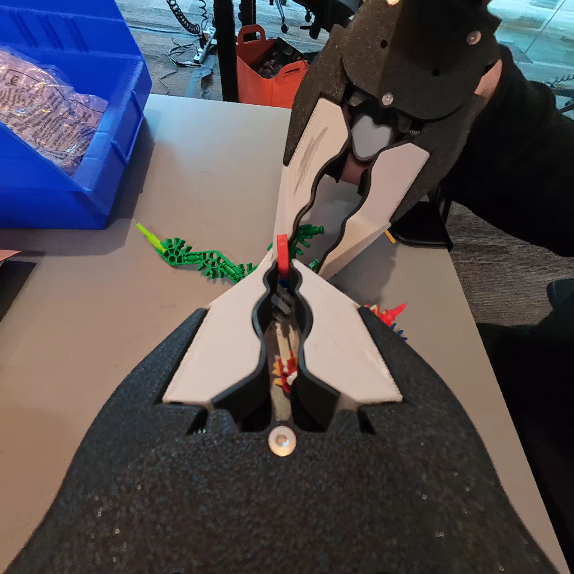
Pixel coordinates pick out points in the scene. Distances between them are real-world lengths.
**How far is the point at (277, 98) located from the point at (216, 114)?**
129.6 centimetres

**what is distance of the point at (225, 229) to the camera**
23.5 centimetres

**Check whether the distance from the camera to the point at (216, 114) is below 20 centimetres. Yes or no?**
No

